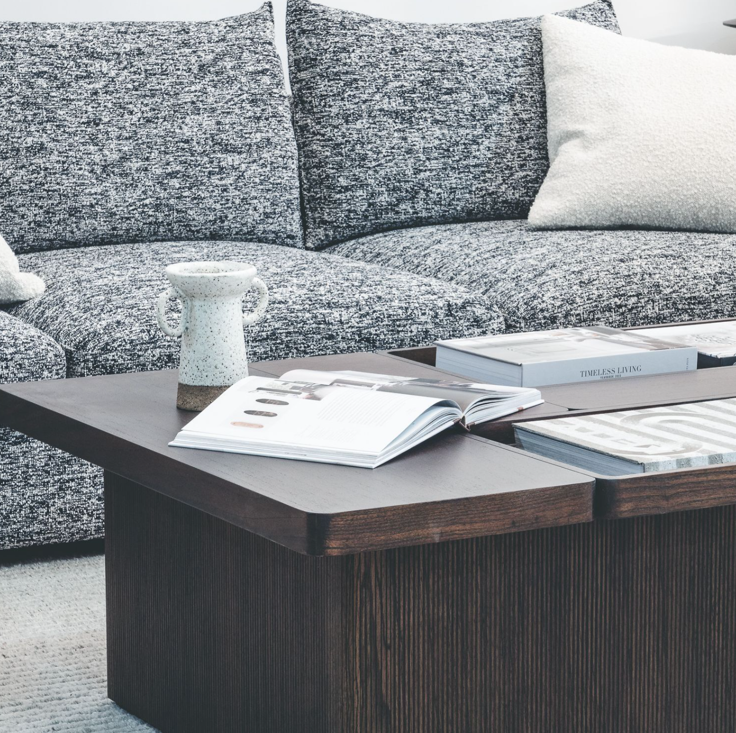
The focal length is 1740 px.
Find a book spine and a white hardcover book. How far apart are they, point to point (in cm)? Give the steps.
Book spine: pixel (609, 366), depth ≈ 240.0 cm
White hardcover book: pixel (564, 357), depth ≈ 240.1 cm
Difference across the image ≈ 6.4 cm
Depth difference = 240.1 − 240.0 = 0.1 cm
Distance = √(difference across the image² + depth difference²) = √(6.4² + 0.1²) = 6.4 cm
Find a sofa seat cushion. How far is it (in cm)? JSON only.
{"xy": [286, 329], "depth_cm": 296.9}
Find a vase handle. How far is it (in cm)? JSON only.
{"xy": [163, 313], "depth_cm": 224.6}
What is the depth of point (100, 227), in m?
3.582
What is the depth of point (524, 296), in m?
3.186
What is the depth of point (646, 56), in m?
3.810
